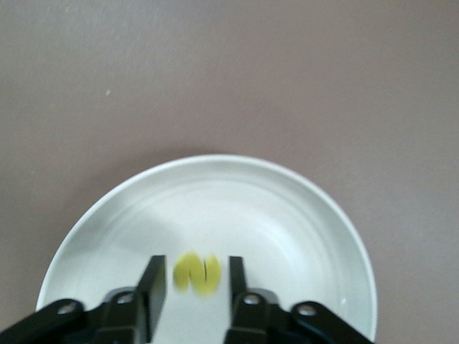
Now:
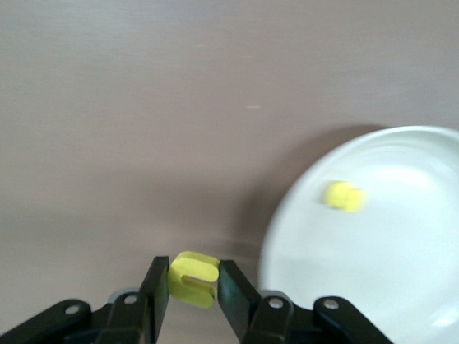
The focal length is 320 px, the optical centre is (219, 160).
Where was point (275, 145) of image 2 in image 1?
[120, 141]
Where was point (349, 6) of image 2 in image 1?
[242, 26]
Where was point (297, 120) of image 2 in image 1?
[154, 123]
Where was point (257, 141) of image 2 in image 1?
[101, 131]
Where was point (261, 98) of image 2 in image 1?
[120, 85]
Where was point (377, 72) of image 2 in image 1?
[256, 101]
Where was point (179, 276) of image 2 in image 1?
moved
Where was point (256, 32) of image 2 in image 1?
[135, 17]
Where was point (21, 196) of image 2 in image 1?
out of view
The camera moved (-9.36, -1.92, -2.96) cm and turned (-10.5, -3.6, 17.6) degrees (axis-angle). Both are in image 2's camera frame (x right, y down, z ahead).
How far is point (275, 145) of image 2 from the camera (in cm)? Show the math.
Match in image 1: (120, 141)
Lens distortion: small
Without the rotation = (120, 141) rotated by (10.5, 3.6, -17.6) degrees = (130, 111)
Parallax in x = 130 - 275 = -145 px
Pixels from centre = 130 - 219 = -89 px
Depth = (focal length · move right - pixels from centre · move ahead) / parallax = (320 · (-9.36) - (-89) · (-2.96)) / (-145) = (-2995.2 - 263.44) / (-145) = -3258.64 / (-145) = 22.5 cm
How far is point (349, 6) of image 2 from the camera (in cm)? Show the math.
Match in image 1: (242, 26)
Lens distortion: small
Without the rotation = (242, 26) rotated by (10.5, 3.6, -17.6) degrees = (210, -53)
Parallax in x = 210 - 349 = -139 px
Pixels from centre = 210 - 219 = -9 px
Depth = (focal length · move right - pixels from centre · move ahead) / parallax = (320 · (-9.36) - (-9) · (-2.96)) / (-139) = (-2995.2 - 26.64) / (-139) = -3021.84 / (-139) = 21.7 cm
